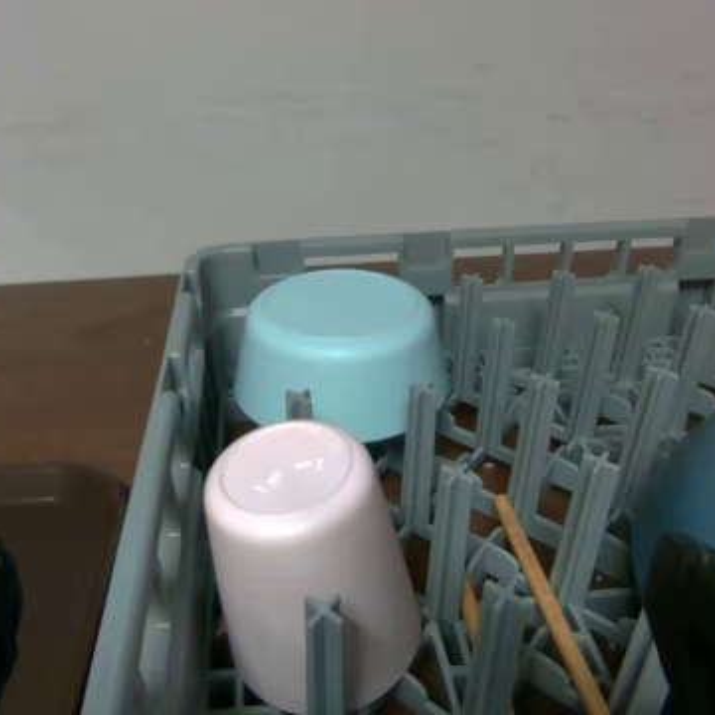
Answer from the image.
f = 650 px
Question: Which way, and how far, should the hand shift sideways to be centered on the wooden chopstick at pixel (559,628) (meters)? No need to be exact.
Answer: right: 0.09 m

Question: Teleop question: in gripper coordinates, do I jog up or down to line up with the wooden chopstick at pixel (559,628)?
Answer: down

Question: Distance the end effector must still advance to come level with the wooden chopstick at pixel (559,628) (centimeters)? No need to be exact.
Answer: 11 cm

